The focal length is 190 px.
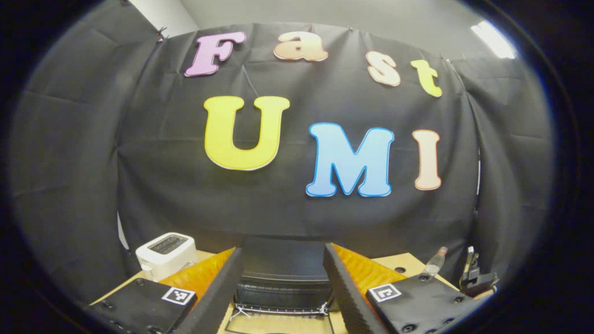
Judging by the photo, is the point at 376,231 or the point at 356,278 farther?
the point at 376,231

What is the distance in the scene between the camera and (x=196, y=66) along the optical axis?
670mm

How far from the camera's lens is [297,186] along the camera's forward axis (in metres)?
0.682

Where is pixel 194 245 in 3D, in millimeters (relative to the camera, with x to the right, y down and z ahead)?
(-361, 324, 526)

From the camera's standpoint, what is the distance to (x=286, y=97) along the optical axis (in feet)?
2.246

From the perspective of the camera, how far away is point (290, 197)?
0.681 metres

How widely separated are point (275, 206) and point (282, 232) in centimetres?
12.7

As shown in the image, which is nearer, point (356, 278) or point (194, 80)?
point (356, 278)

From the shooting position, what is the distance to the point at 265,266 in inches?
15.80

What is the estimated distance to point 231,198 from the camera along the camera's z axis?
2.194 feet

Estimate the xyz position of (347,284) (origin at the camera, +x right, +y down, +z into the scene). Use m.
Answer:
(0.031, 0.076, 0.082)

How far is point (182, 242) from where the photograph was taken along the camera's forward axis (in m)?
0.495

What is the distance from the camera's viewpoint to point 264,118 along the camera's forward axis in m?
0.671

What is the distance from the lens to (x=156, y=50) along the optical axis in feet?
2.067

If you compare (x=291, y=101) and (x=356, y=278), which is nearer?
(x=356, y=278)

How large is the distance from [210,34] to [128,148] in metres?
0.843

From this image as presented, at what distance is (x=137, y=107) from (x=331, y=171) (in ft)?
3.312

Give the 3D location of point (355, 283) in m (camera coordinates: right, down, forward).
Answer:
(0.036, 0.076, 0.082)

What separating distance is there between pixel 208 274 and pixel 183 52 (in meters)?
1.102

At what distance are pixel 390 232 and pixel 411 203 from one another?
0.570 ft

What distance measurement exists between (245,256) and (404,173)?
70.6 cm
